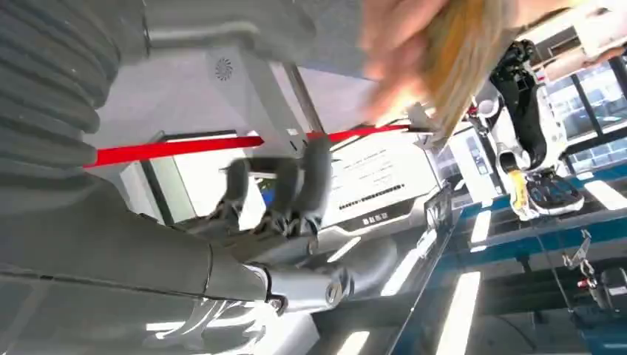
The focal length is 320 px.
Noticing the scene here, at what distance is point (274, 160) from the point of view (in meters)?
1.301
